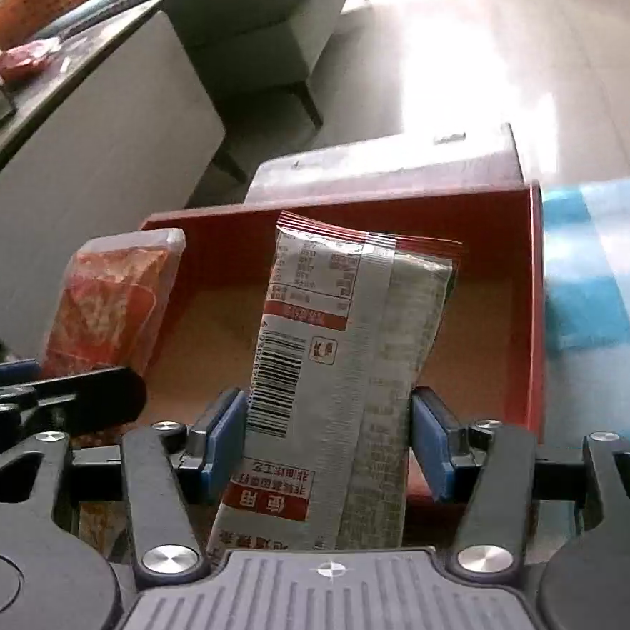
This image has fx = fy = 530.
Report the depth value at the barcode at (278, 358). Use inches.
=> The barcode at (278, 358) sits about 5.3 inches away.
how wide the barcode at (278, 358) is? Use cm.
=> Around 1.2 centimetres, I'd say.
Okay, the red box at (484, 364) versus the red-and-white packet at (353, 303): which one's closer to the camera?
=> That would be the red-and-white packet.
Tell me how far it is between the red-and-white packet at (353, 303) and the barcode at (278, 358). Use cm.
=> It comes to 2.4 centimetres.
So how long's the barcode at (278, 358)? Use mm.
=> Estimated 26 millimetres.
